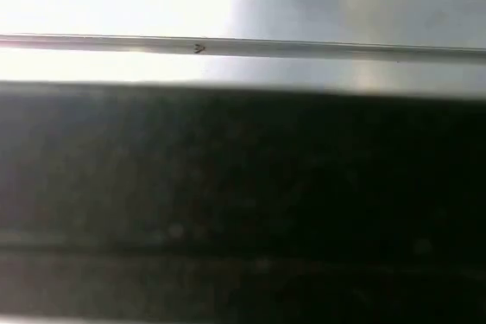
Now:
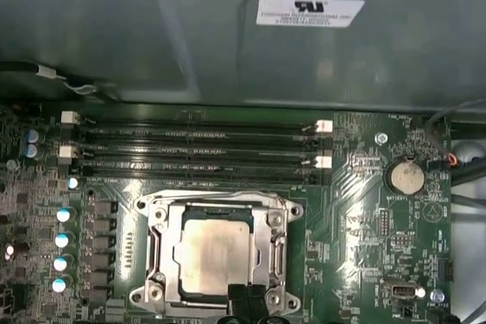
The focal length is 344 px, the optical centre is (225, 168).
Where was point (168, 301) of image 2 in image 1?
out of view
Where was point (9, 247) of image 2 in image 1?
out of view
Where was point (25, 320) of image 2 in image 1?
out of view
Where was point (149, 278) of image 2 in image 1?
out of view
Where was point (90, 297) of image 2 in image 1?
out of view
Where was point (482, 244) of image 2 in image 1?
out of view
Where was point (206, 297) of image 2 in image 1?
out of view
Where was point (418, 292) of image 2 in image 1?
out of view
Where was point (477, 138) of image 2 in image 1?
out of view
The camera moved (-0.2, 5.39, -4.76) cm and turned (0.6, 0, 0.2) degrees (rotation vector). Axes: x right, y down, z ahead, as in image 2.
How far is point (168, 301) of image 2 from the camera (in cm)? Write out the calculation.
In image 1: out of view, so can't triangulate
Depth by eye ≈ 20.0 cm
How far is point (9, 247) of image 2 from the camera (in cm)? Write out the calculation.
In image 1: out of view, so can't triangulate
Depth by eye ≈ 19.6 cm
